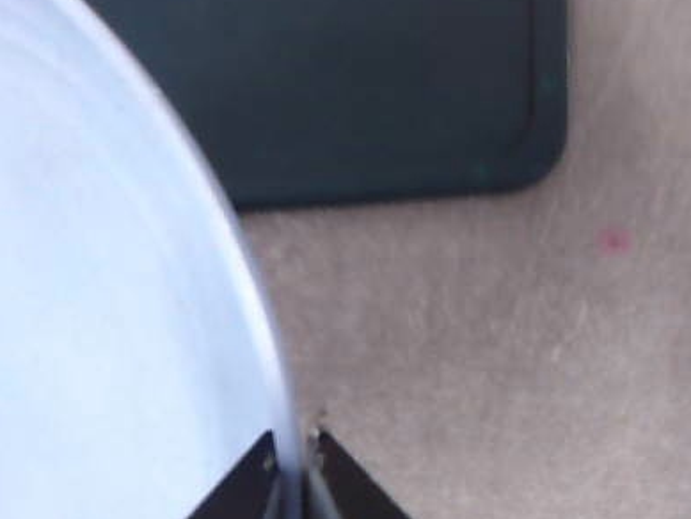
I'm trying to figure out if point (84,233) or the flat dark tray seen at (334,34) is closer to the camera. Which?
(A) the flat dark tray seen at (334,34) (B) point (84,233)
B
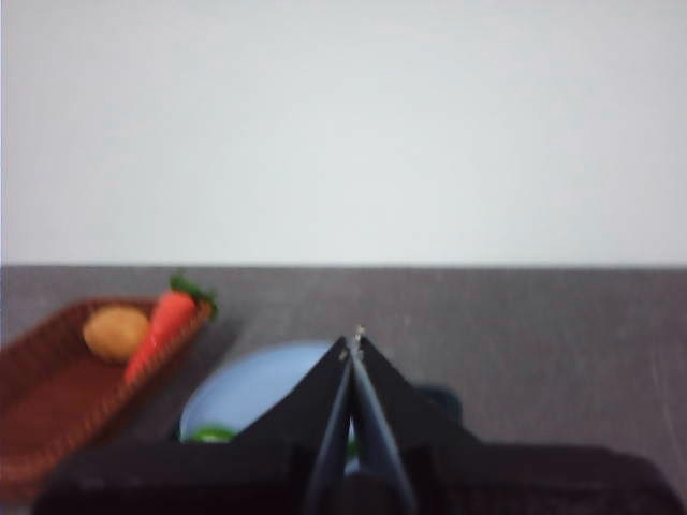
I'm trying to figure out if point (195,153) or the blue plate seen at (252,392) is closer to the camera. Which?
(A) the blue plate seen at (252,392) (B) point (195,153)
A
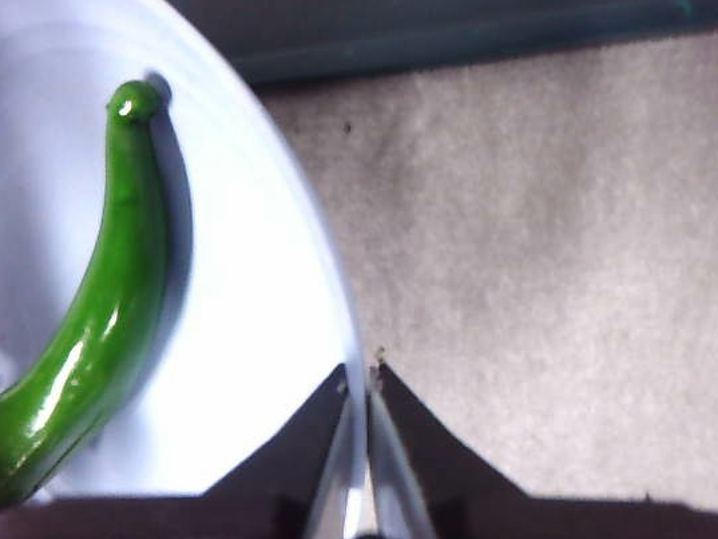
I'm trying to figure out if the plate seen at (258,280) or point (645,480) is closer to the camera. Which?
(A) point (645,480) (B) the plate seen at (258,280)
B
